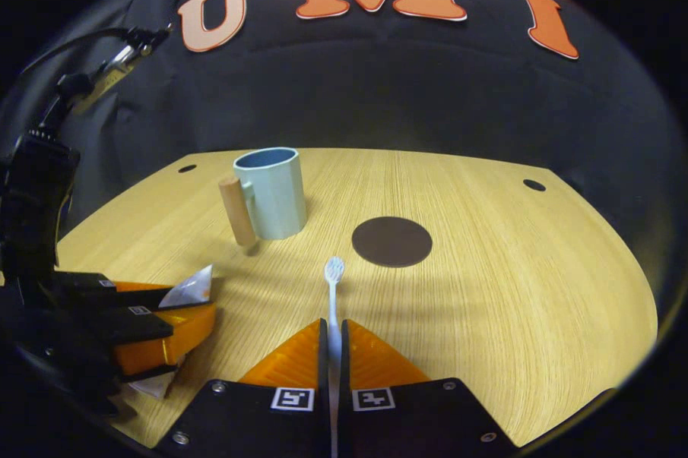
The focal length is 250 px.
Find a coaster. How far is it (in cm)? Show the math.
Location: (392, 241)
Edge pixels: (352, 242), (432, 242)
Size in the image = 432 - 352 = 80 px
Physical size ~ 9.2 cm
Depth = focal length * physical size / size in the image = 250 * 9.2 / 80 = 28.8 cm
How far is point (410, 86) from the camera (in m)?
0.422
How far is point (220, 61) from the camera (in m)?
0.484
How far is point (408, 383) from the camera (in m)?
0.075
